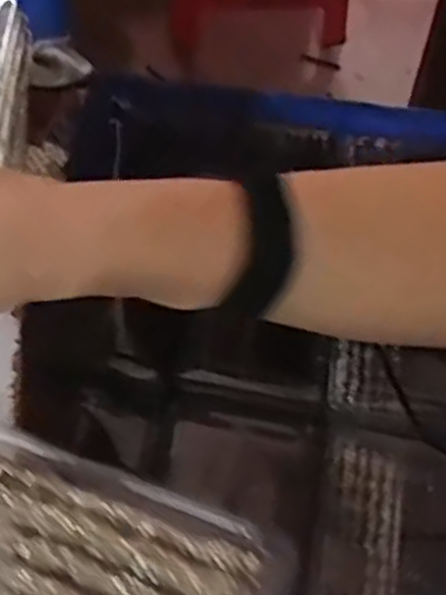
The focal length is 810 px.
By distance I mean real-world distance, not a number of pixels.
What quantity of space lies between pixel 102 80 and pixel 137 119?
63mm

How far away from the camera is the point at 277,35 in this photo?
1523 millimetres

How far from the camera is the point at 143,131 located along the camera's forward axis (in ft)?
3.25

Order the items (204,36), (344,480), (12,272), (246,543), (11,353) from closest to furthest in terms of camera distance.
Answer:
(12,272)
(246,543)
(11,353)
(344,480)
(204,36)

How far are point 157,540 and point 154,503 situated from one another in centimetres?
1.5

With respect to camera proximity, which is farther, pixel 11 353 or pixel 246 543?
pixel 11 353

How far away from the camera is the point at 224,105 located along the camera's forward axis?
0.94 meters

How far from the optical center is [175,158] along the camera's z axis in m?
1.00

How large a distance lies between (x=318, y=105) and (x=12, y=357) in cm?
62.3

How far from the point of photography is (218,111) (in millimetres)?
949

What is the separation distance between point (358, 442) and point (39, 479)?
1.607ft

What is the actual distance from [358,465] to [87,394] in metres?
0.27

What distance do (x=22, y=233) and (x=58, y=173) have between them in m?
0.20

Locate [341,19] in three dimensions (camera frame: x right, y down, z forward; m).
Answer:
(0.211, -0.500, 1.464)

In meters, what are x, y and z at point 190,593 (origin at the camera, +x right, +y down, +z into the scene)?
(-0.013, 0.114, 0.316)

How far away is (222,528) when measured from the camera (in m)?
0.32

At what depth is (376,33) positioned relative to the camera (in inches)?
66.15

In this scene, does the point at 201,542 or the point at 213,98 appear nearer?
the point at 201,542

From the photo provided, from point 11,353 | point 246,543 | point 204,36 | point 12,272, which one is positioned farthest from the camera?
point 204,36

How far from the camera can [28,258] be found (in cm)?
28.4

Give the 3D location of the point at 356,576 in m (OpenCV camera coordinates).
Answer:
(0.116, 0.244, 0.727)

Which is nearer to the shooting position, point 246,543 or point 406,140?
point 246,543

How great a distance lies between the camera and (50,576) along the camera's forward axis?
311mm
